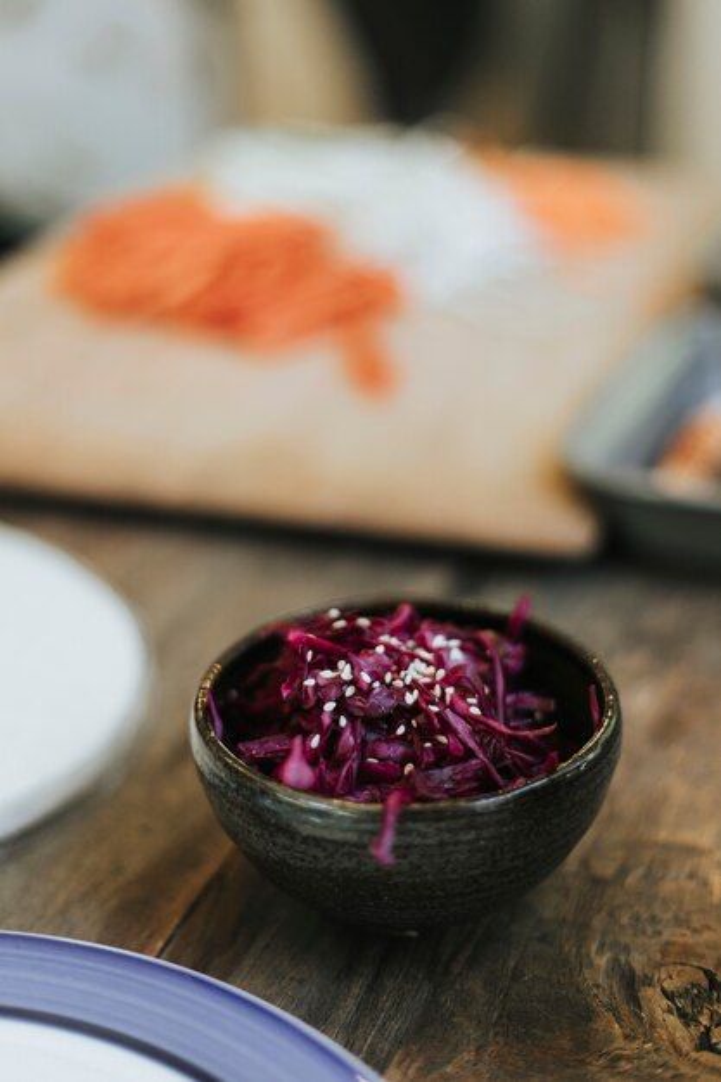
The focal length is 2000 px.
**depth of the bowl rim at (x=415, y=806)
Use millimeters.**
It's about 531 mm away.

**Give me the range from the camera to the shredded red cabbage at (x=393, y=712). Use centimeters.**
Approximately 57.2 cm.

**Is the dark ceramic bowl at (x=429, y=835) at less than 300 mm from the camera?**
No.

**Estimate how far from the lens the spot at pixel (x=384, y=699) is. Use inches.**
It's about 22.5 in away.

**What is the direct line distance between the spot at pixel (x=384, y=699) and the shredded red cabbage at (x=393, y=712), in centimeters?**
That's roughly 0.5 cm.

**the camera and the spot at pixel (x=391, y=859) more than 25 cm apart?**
Yes.

